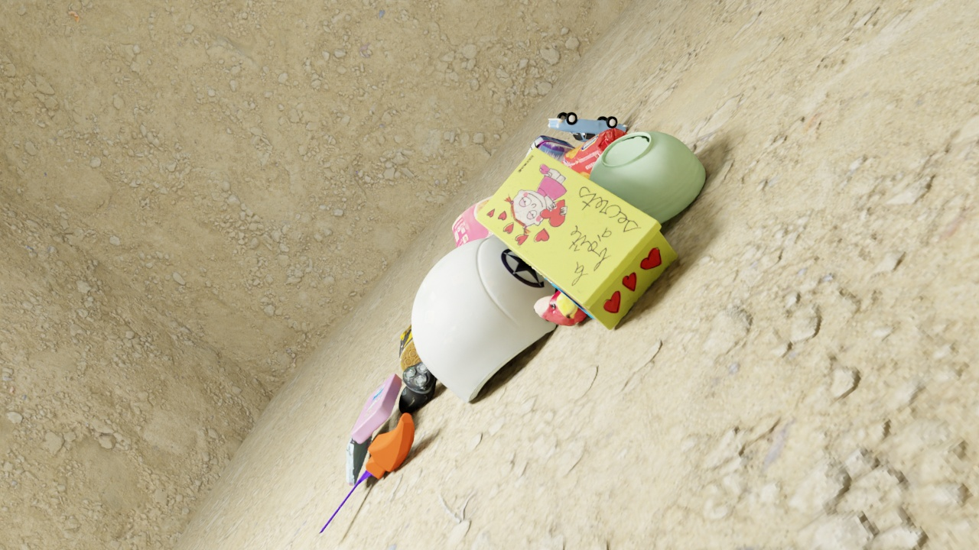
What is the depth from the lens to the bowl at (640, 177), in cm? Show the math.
Opposite edges: (609, 144), (696, 197)
Actual span across the line of sight ≈ 12.8 cm
Span in pixels = √((696 - 609)² + (197 - 144)²) = 102 px
Focal length ≈ 700 px
Distance = focal length × actual span / span in pixels = 700 × 12.8 / 102 = 87.8 cm
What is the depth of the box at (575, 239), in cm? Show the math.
Opposite edges: (511, 173), (648, 289)
Actual span across the line of sight ≈ 20.8 cm
Span in pixels = √((648 - 511)² + (289 - 173)²) = 180 px
Distance = focal length × actual span / span in pixels = 700 × 20.8 / 180 = 80.9 cm
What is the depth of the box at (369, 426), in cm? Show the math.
Opposite edges: (399, 376), (345, 478)
Actual span across the line of sight ≈ 19.7 cm
Span in pixels = √((399 - 345)² + (478 - 376)²) = 115 px
Distance = focal length × actual span / span in pixels = 700 × 19.7 / 115 = 119.9 cm
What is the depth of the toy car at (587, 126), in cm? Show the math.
Opposite edges: (548, 123), (626, 131)
Actual span across the line of sight ≈ 15.3 cm
Span in pixels = √((626 - 548)² + (131 - 123)²) = 78 px
Distance = focal length × actual span / span in pixels = 700 × 15.3 / 78 = 137.3 cm
